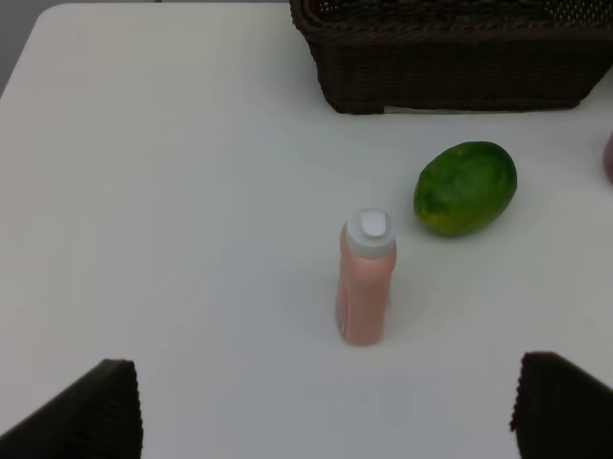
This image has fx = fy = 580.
Can you tell me whether the pink white-capped bottle at <366, 277> or the dark brown basket at <450, 67> is closer to the camera? Answer: pink white-capped bottle
Check whether the pink white-capped bottle at <366, 277> measures more than 0.047 meters from side to side. Return a boolean. Answer: False
Determine the distance from the table at <173, 191> to the dark brown basket at <450, 67>. I need it in m. Answer: 0.253
